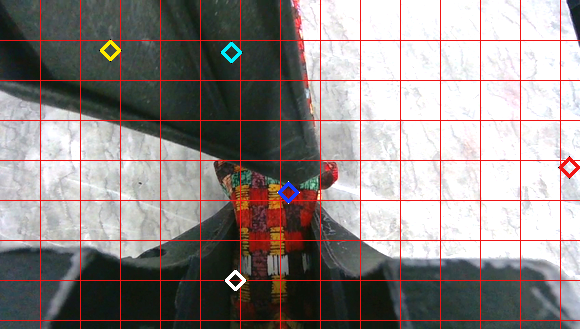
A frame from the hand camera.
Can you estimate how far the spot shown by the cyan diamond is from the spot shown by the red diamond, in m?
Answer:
around 0.192 m
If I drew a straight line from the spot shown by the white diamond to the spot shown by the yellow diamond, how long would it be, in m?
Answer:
around 0.080 m
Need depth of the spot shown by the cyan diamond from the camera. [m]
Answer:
around 0.073 m
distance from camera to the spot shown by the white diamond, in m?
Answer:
around 0.105 m
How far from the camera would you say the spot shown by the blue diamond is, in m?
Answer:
around 0.105 m
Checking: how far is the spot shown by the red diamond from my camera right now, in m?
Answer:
around 0.160 m
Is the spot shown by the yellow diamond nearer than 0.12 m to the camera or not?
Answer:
yes
